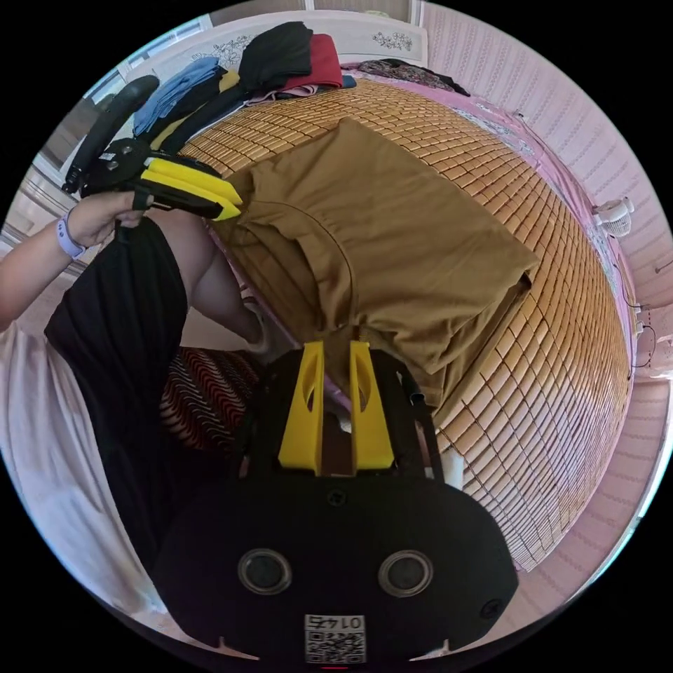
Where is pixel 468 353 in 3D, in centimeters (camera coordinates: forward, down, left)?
(18.2, 1.1, -13.8)

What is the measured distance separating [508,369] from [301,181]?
13.76 inches

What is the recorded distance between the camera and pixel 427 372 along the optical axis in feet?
0.594

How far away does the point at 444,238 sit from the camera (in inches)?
7.76

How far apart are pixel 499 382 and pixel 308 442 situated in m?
0.229

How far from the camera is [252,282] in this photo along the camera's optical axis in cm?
20.4

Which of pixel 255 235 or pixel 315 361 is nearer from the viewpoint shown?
pixel 315 361

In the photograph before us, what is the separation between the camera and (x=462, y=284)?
190 mm

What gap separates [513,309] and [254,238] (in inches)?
12.99

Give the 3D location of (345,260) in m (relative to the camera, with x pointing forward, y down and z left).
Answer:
(0.190, -0.085, -0.008)

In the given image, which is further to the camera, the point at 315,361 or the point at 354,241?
the point at 354,241

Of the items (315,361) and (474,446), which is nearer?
(315,361)

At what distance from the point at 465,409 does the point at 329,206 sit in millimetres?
276

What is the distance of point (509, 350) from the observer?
182 mm

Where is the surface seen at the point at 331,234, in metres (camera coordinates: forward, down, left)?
(0.194, -0.118, 0.008)

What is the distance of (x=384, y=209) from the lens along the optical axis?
0.201m

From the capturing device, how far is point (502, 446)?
0.172 metres

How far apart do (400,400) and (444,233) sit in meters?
0.223

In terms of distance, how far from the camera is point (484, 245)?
0.197m

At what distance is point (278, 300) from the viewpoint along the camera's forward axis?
0.195 m

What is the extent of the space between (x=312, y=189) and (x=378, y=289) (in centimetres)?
16.0
